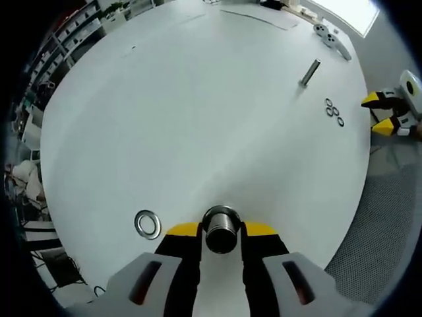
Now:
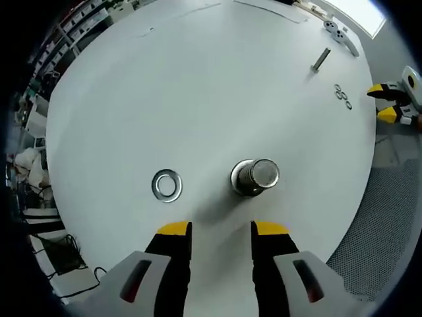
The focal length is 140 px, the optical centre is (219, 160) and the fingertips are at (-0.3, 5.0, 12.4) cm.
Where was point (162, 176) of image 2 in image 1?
[142, 216]
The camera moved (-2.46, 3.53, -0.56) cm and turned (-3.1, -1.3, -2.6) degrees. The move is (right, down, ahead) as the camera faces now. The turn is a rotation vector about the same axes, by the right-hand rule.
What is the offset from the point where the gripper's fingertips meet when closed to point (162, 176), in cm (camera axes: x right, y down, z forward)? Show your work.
Match in image 1: (142, 216)
Lens distortion: too large to triangulate
Depth ≈ 14.8 cm
Right of the camera ≈ -6.4 cm
Down from the camera ≈ 1.8 cm
Offset = (right, down, depth) − fingertips = (-6.4, 1.8, 14.8) − (-0.3, 5.0, 12.4) = (-6.1, -3.2, 2.4) cm
If I closed now, would that point be between the fingertips? no
